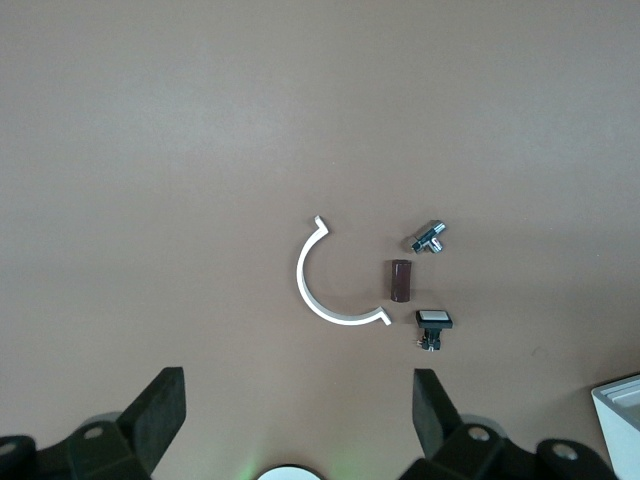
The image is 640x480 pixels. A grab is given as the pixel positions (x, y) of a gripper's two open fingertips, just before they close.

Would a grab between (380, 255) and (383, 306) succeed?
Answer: No

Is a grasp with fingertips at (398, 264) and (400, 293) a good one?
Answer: No

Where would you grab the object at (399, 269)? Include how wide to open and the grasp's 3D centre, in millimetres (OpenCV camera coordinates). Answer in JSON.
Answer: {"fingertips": [[384, 278], [414, 279]], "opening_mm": 46, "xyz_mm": [118, 53, 598]}

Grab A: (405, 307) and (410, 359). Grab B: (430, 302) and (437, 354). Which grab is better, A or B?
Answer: B

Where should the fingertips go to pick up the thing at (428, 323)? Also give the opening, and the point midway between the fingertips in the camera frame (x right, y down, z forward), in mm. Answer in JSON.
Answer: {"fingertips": [[415, 330], [444, 330]], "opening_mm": 45, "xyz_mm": [168, 136, 611]}

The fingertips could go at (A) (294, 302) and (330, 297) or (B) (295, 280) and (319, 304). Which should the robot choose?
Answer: A

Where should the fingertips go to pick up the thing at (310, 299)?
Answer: [[301, 302], [318, 291]]

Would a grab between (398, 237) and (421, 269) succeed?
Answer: No

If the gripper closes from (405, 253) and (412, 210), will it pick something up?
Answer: No

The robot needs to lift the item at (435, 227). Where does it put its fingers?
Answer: [[419, 224], [439, 255]]

